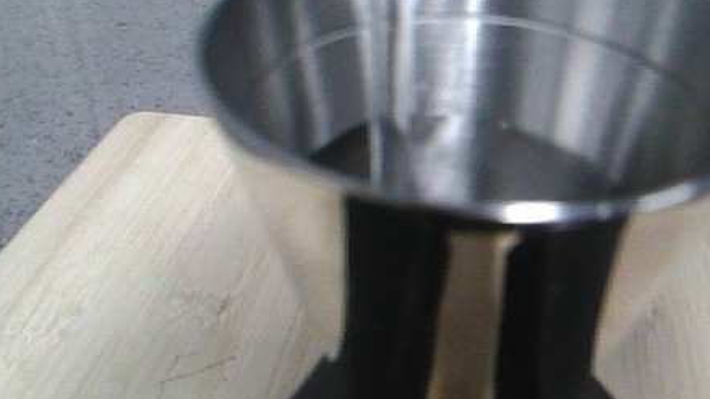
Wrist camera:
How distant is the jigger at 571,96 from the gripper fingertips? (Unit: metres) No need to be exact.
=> 0.05
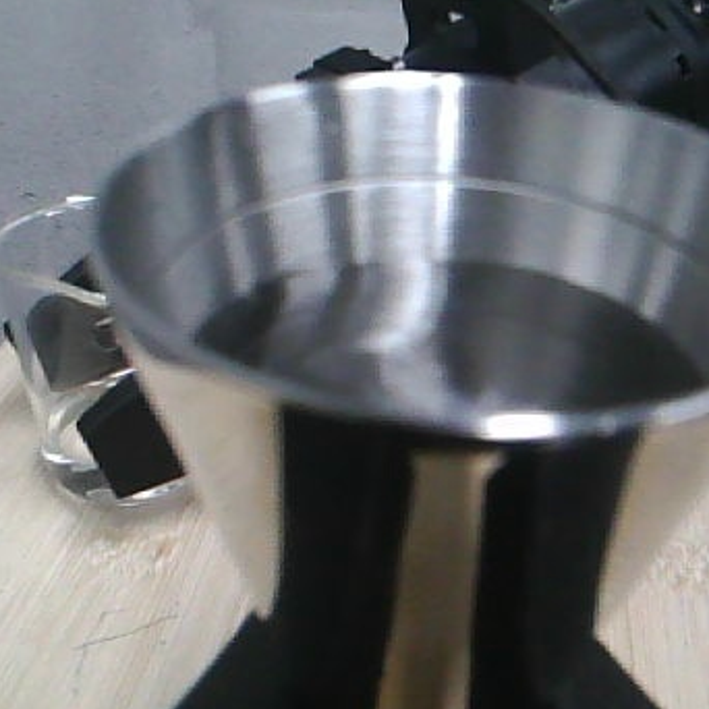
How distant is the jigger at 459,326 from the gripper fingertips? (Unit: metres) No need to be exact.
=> 0.04
